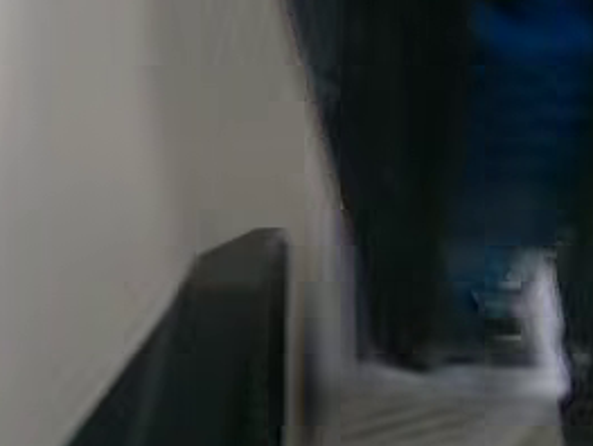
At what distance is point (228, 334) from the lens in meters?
0.077

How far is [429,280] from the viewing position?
0.215 feet

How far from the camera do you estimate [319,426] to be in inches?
3.38

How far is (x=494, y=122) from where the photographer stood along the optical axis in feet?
0.195

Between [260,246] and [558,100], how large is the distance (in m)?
0.040

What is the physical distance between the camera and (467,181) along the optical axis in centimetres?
6.3

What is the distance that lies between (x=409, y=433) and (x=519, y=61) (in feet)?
0.130

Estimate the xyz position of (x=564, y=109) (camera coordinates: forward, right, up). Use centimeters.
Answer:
(5.8, 1.8, 0.8)

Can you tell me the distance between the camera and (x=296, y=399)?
0.326 feet

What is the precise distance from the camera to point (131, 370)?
0.073 metres

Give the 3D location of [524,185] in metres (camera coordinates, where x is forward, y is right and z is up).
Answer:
(0.063, 0.016, 0.003)

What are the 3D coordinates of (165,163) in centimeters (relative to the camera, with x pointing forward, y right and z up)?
(12.7, -1.8, 0.9)

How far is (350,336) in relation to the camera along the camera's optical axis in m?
0.083

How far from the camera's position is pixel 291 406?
0.097 metres
